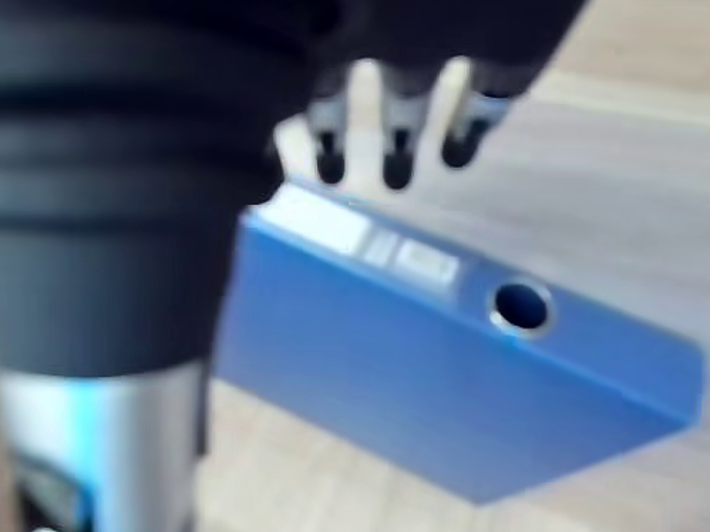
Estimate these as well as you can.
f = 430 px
Any idea how far point (625, 460) is from point (700, 443)? In inches, please. Roughly is fine. Reply in plain English.
=> Point (700, 443) lies at a distance from point (625, 460) of about 2 inches.
Checking: how far is point (515, 118) from my camera right now? In inches, please. Roughly is fine. Reply in plain English.
=> From the lens, point (515, 118) is about 7 inches away.
What's the depth to point (574, 117)? In inches, please. Roughly is fine. Reply in plain English.
=> The range from the camera to point (574, 117) is 6 inches.
Please tell me the depth of point (205, 404) as seen from the camera. In inches, please. Roughly is fine. Reply in plain English.
=> Point (205, 404) appears at a camera distance of 3 inches.
In terms of depth, which comes first from the camera: point (625, 460) or point (279, 512)? Reply in plain English.
=> Looking at point (625, 460) and point (279, 512), the camera sits closer to point (625, 460).
What is the true 3D distance from point (279, 512) to point (574, 117)? In inches, please. Roughly is fine. Reply in plain English.
=> The 3D distance between point (279, 512) and point (574, 117) comes to 15 inches.
the camera and point (281, 481) more than 9 inches apart?
=> yes
Estimate how far from the lens point (700, 443) is. In inches, please. Roughly is fine. Reply in plain English.
=> Point (700, 443) appears at a camera distance of 10 inches.
